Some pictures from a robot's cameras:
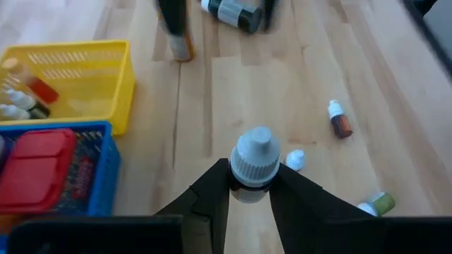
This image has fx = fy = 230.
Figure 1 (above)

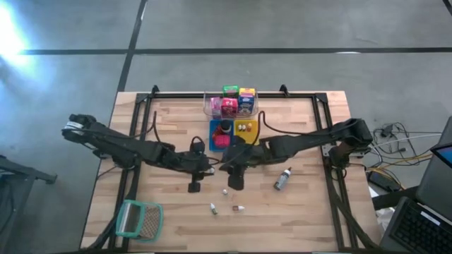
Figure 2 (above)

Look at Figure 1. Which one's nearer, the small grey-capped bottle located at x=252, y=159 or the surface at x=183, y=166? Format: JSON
{"answer": "small grey-capped bottle located at x=252, y=159"}
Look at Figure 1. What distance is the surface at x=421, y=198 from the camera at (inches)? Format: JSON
{"answer_in": 9.2}
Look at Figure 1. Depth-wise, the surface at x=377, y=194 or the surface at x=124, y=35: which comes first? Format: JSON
{"answer": "surface at x=377, y=194"}
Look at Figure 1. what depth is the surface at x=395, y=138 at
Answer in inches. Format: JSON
{"answer_in": 10.5}
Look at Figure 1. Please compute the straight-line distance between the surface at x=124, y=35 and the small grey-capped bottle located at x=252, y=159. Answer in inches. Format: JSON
{"answer_in": 14.5}
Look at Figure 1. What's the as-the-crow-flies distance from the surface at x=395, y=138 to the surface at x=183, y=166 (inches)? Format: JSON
{"answer_in": 9.8}
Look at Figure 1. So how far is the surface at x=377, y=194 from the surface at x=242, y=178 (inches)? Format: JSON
{"answer_in": 8.9}
